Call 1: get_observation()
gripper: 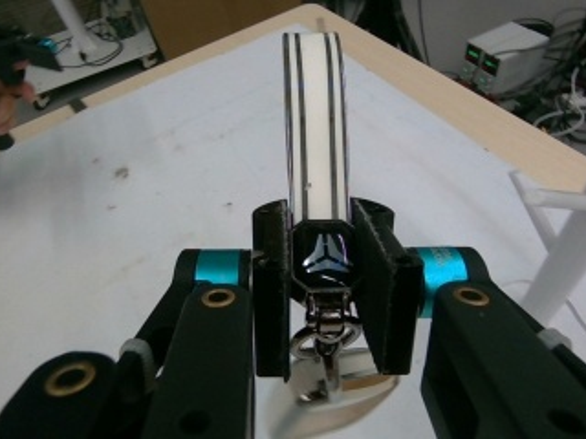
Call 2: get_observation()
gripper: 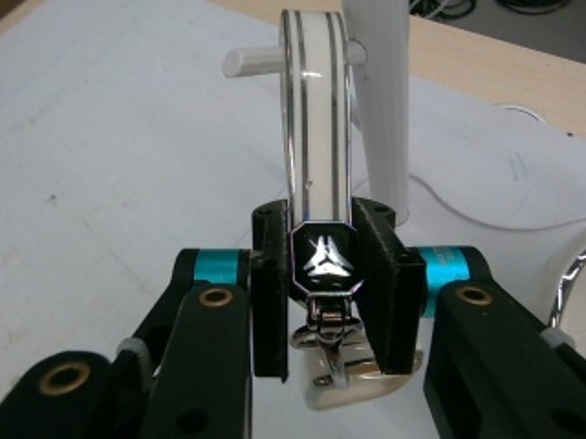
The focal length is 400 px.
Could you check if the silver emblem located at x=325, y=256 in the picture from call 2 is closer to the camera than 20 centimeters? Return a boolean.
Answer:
True
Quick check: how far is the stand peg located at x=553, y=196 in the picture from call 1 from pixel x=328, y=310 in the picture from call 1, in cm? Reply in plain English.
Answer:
Roughly 12.2 centimeters.
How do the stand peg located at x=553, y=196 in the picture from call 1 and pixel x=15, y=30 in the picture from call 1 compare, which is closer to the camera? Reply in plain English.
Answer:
Going with the stand peg located at x=553, y=196 in the picture from call 1.
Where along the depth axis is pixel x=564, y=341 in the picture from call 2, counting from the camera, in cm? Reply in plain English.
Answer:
Close to 6.7 centimeters.
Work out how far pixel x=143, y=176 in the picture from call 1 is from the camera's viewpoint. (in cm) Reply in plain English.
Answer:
Roughly 45.4 centimeters from the viewpoint.
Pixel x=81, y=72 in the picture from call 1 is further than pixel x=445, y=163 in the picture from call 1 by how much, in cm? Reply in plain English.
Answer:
It's 144.2 centimeters deeper.
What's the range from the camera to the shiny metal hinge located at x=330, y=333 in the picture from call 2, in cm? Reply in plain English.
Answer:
About 9.6 centimeters.
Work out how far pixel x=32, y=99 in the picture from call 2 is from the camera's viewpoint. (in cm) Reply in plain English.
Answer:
40.2 centimeters, roughly.
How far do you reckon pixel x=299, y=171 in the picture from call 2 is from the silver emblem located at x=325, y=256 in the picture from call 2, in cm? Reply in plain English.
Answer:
Around 2.2 centimeters, point to point.
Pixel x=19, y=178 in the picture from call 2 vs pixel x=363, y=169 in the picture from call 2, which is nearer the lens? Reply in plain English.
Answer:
Pixel x=363, y=169 in the picture from call 2 is closest.
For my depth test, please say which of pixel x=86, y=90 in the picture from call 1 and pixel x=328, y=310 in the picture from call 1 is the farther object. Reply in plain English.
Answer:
Pixel x=86, y=90 in the picture from call 1 is more distant.
